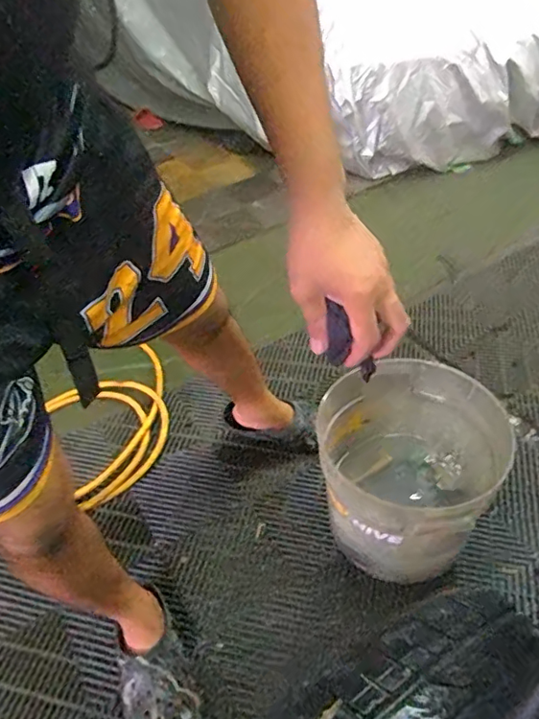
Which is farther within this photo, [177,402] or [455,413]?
[177,402]

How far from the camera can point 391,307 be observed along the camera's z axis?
1.550 feet

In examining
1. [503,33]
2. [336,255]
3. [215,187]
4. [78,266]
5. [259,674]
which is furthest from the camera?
[215,187]

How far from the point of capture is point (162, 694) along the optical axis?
0.85 metres

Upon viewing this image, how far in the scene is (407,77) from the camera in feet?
5.93

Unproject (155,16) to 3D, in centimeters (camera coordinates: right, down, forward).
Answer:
(-44.1, -133.0, 210.7)

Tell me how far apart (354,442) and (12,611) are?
72.1cm

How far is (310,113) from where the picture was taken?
16.10 inches

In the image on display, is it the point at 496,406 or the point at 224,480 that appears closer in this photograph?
the point at 496,406

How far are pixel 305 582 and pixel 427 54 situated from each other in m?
1.68

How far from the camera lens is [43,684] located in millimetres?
911

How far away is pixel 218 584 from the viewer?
1.03 meters

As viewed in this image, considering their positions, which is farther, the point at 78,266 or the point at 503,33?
the point at 503,33

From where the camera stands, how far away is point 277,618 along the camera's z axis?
979mm

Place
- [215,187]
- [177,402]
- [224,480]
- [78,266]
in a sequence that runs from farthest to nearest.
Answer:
[215,187], [177,402], [224,480], [78,266]

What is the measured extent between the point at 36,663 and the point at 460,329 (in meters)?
1.23

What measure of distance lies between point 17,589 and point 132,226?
804 millimetres

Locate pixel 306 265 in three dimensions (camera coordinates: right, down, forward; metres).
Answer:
(0.030, -0.078, 0.448)

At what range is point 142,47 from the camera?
2135 millimetres

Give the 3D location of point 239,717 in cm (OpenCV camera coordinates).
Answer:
(-4.7, 56.1, 85.1)

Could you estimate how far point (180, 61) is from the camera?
7.053ft

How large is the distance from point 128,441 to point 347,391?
1.745ft

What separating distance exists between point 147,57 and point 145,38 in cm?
6.5
